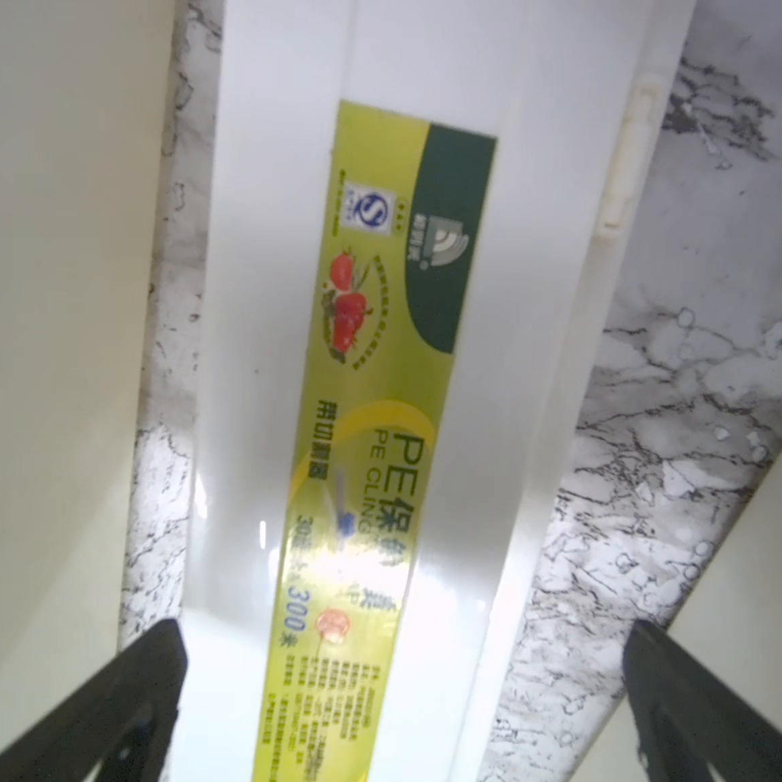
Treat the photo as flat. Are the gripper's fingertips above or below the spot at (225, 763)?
above
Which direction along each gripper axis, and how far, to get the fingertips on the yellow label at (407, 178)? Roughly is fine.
left: 0cm, up: 8cm, forward: 2cm
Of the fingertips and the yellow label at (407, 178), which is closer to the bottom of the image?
the fingertips
